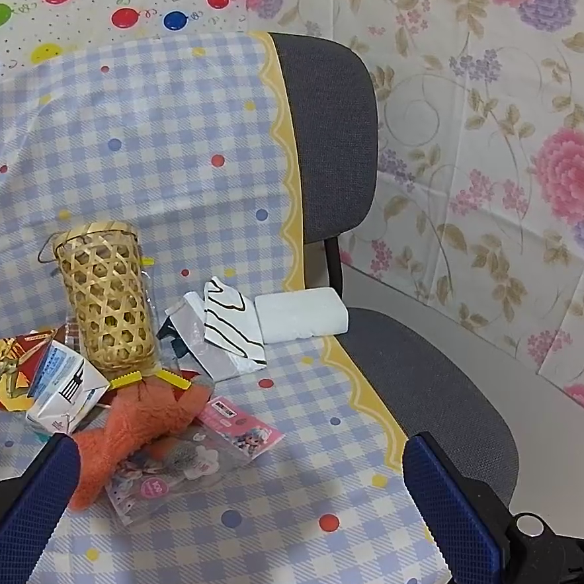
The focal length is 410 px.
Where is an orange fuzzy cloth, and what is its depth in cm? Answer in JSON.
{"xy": [136, 435], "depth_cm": 29.2}
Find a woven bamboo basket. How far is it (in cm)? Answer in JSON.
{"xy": [110, 303], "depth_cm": 36.5}
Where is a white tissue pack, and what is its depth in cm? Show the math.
Position in the image: (301, 316)
Edges: (259, 320), (346, 308)
Size in the image = √((346 - 259)² + (320 - 308)²) = 88 px
True size ≈ 10.2 cm
Depth = focal length × true size / size in the image = 410 × 10.2 / 88 = 47.5 cm
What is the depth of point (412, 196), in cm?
54.9
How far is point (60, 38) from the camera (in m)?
0.48
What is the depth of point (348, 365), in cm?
42.1
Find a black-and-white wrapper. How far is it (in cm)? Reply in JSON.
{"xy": [225, 323], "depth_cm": 44.6}
